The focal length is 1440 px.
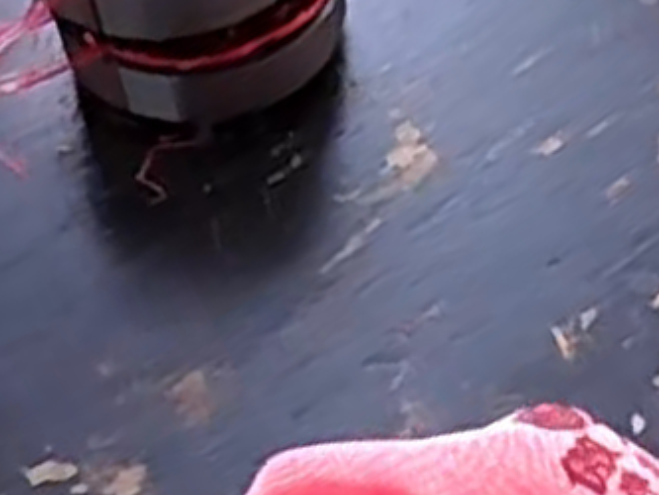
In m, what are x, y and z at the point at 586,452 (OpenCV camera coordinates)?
(0.044, 0.035, 0.247)

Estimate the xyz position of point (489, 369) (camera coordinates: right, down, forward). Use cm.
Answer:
(4.2, 3.2, 38.2)

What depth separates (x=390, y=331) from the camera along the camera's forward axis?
392 millimetres

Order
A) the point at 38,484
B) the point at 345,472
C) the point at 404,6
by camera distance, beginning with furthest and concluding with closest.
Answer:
the point at 404,6 > the point at 38,484 > the point at 345,472

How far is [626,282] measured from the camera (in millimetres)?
397

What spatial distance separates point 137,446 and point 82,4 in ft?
0.388

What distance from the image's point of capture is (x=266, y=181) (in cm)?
42.2

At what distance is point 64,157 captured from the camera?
0.429 metres

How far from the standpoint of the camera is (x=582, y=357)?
38.3cm

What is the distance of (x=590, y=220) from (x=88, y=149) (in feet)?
0.492

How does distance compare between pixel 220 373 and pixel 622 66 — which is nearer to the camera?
pixel 220 373

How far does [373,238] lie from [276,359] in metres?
0.048

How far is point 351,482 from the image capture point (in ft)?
0.812

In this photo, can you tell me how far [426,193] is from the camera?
418 millimetres

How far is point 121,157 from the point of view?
429 millimetres

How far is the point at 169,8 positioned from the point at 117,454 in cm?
11.8

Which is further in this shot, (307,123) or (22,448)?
(307,123)

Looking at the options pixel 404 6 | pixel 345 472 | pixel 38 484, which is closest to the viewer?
pixel 345 472

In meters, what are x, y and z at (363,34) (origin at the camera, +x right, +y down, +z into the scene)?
(0.011, -0.067, 0.454)

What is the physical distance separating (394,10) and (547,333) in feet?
0.410

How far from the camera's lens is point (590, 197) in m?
0.416

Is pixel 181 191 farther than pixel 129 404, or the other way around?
pixel 181 191

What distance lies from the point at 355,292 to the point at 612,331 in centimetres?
7.0
